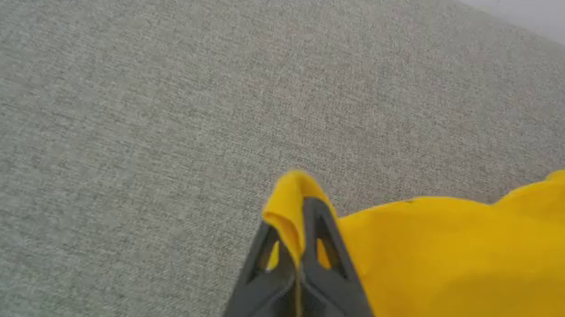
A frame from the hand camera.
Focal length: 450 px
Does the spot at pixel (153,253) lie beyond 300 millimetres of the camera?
No
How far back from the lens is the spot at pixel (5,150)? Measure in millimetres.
155 millimetres
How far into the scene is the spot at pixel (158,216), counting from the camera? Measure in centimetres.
15.4 centimetres
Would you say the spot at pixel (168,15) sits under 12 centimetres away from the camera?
No
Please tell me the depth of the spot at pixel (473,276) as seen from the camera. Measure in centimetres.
15.6 centimetres
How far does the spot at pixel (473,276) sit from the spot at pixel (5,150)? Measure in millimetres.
166 millimetres
